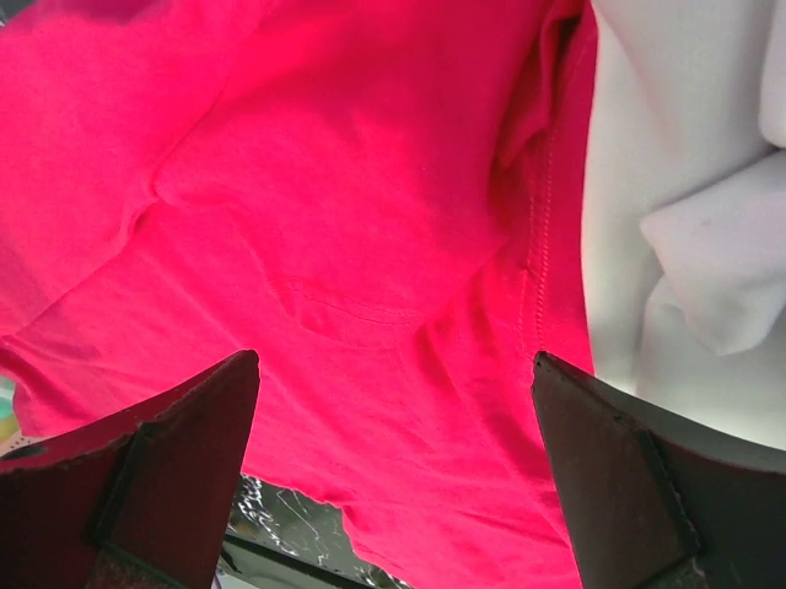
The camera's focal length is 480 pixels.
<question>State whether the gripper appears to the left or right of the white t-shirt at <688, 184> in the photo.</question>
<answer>left</answer>
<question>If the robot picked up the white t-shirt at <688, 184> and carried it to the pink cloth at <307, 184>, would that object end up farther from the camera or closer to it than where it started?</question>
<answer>farther</answer>
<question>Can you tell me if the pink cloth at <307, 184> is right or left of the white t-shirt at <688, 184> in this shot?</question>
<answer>left</answer>
